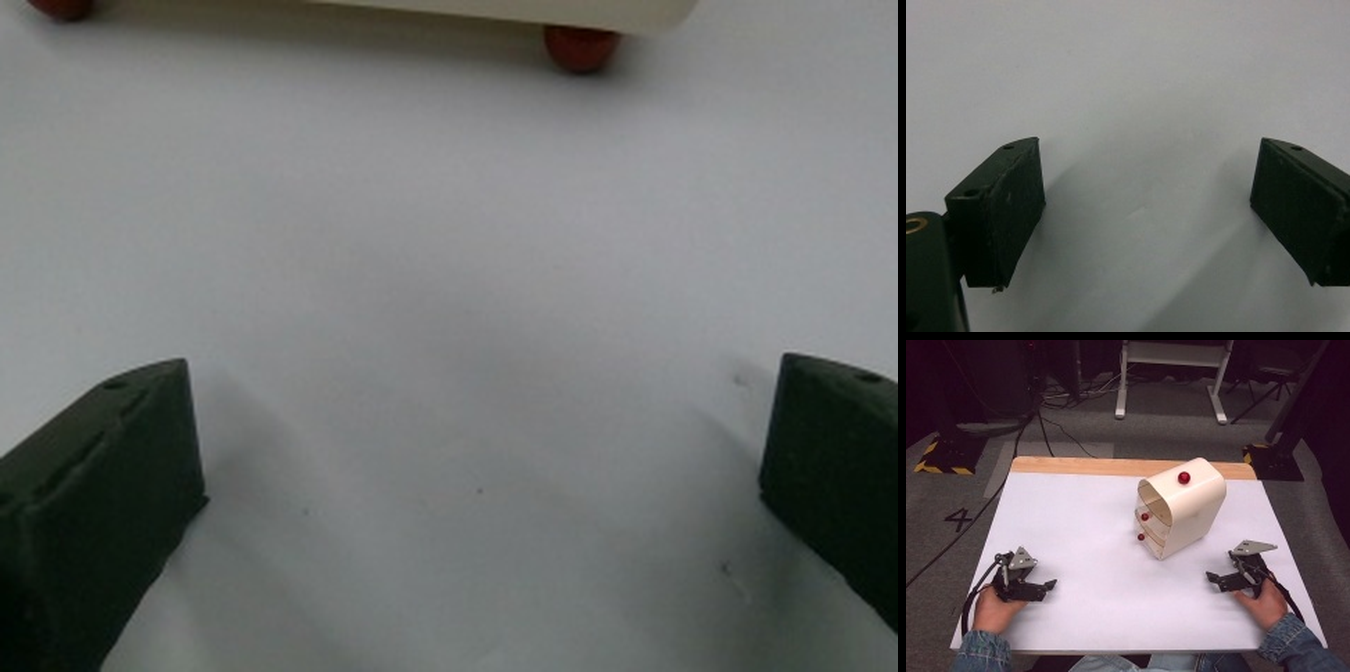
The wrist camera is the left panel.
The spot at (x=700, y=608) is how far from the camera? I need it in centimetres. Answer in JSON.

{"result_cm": 11}

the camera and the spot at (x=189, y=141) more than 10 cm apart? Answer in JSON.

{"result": true}

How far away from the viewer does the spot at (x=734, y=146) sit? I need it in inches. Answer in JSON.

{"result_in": 6}

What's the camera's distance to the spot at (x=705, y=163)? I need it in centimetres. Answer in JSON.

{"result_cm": 15}

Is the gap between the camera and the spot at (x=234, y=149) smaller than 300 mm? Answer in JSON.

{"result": true}

